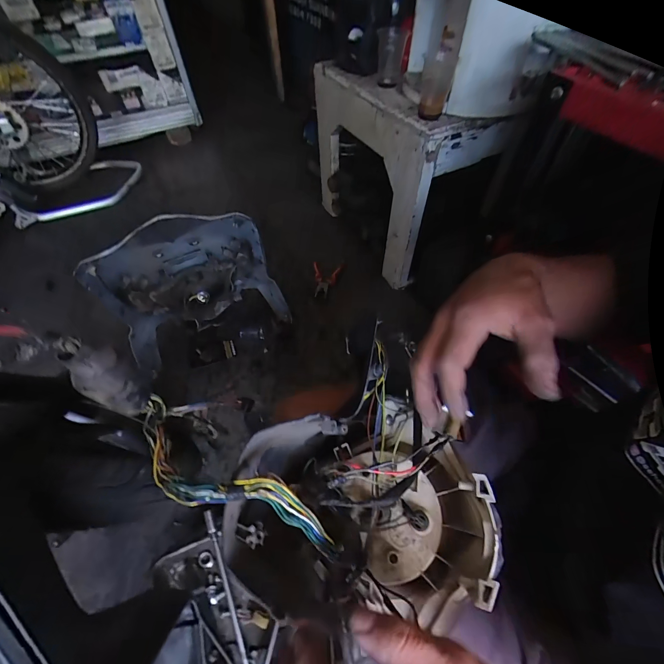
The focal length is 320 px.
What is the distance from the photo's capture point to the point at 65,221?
114.0cm

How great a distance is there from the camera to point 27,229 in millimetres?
1157

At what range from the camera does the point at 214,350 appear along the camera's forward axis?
808 mm

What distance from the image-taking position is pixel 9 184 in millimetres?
809

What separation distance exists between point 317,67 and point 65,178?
1.07 meters

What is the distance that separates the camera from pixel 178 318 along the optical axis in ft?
2.87

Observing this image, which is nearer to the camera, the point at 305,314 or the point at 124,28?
the point at 305,314

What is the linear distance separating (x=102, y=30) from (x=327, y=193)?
1.01 meters

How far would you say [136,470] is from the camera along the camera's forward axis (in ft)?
1.24

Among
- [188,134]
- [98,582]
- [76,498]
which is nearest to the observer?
[76,498]

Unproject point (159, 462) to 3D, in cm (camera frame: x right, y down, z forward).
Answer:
(-15.6, 11.8, 28.9)

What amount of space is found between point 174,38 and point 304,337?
1.33 m

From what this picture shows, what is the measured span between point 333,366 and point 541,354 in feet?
1.96

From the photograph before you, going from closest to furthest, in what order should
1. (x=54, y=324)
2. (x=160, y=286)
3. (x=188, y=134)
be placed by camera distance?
(x=160, y=286)
(x=54, y=324)
(x=188, y=134)

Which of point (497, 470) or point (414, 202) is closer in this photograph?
point (497, 470)

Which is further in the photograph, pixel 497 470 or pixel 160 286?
pixel 160 286

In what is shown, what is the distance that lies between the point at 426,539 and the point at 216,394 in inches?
23.56

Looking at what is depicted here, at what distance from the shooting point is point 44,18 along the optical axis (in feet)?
3.47

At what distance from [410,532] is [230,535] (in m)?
0.15

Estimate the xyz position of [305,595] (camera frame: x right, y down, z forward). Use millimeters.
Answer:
(-20, 197, 240)

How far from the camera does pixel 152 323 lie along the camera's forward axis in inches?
31.65

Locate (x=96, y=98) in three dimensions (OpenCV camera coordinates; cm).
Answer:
(-92.9, -92.3, 126.6)

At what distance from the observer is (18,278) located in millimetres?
1063
